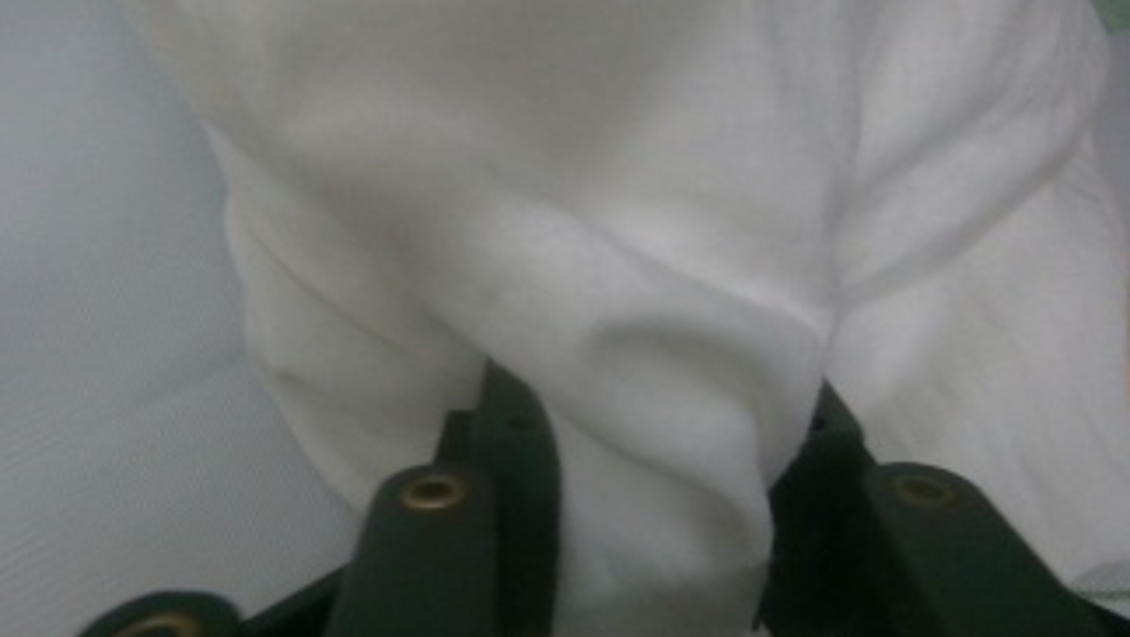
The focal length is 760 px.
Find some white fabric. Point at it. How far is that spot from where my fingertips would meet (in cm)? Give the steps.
Where the fingertips would meet: pixel (628, 376), depth ≈ 11.4 cm
White fabric: pixel (620, 141), depth ≈ 8.4 cm
Forward = object depth - fingertip depth = 8.4 - 11.4 = -3.0 cm
Right of the fingertips ≈ -0.3 cm
Down from the fingertips ≈ -2.8 cm
Total distance = sqrt(forward^2 + right^2 + down^2) = sqrt((-3.0)^2 + (-0.3)^2 + (-2.8)^2) = 4.1 cm
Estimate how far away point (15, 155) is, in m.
0.13
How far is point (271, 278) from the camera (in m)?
0.10
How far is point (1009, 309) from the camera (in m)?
0.11
